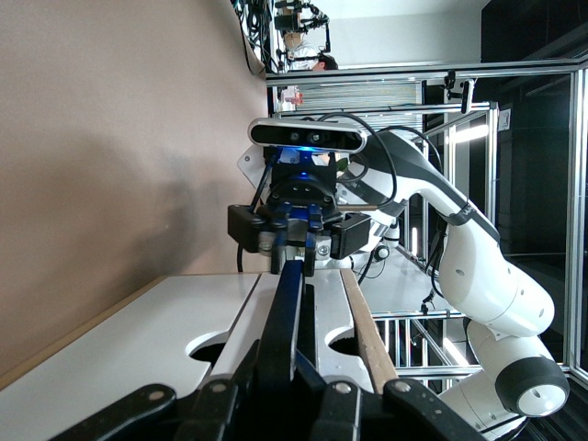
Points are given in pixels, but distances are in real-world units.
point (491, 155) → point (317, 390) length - 2319 millimeters
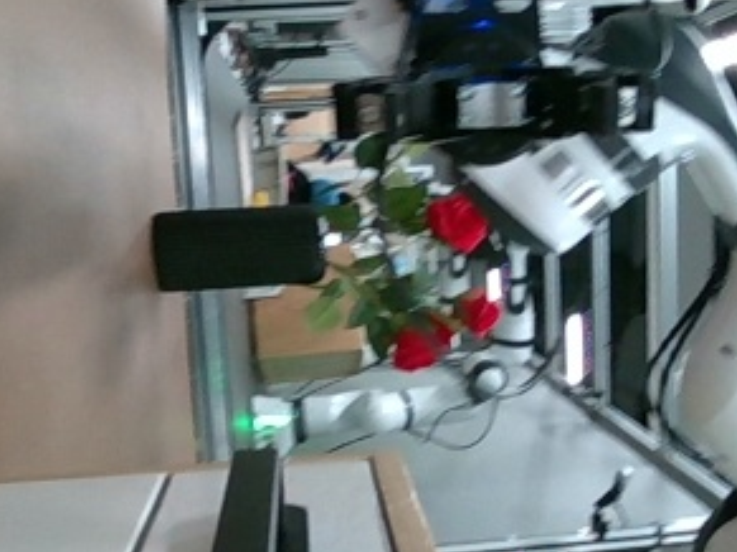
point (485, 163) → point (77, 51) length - 437 millimeters
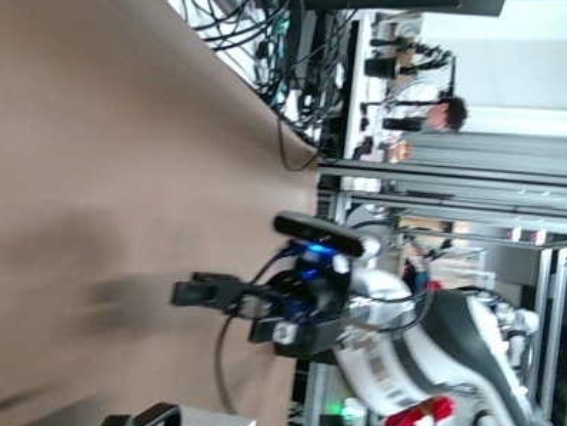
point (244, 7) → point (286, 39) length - 259 millimeters
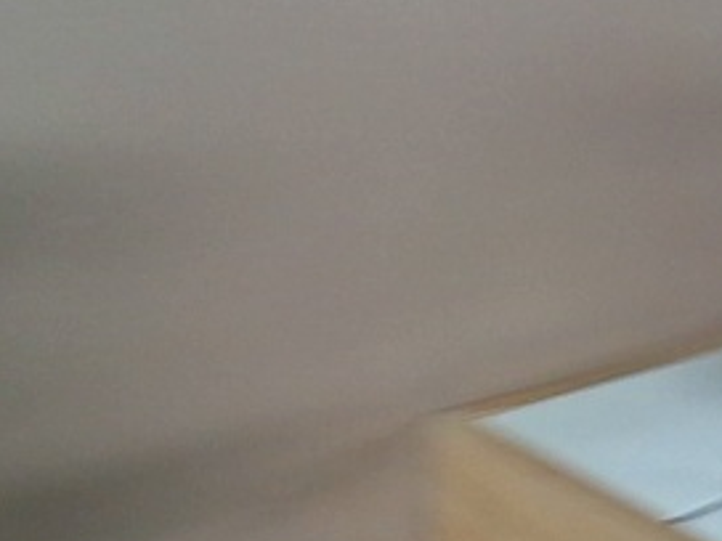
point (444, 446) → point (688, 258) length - 159 millimeters
